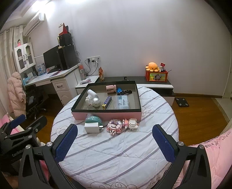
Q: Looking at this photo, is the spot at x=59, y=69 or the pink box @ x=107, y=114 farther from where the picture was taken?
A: The spot at x=59, y=69.
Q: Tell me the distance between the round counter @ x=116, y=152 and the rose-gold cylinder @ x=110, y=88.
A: 32.5 cm.
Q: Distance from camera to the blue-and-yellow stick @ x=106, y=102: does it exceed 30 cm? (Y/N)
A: Y.
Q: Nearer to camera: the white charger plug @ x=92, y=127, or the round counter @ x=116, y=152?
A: The round counter.
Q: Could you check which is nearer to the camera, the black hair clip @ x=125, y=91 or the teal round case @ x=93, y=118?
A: The teal round case.
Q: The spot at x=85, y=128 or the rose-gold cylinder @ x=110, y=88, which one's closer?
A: The spot at x=85, y=128.
